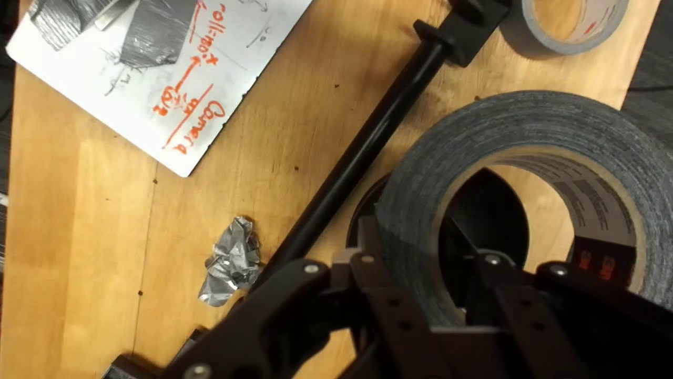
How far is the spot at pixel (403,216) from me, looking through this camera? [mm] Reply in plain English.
The spot at pixel (403,216) is at a depth of 148 millimetres.
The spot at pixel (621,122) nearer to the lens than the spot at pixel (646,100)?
Yep.
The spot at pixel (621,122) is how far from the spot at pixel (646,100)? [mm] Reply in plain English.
The estimated distance from the spot at pixel (621,122) to the spot at pixel (646,100) is 1517 millimetres.
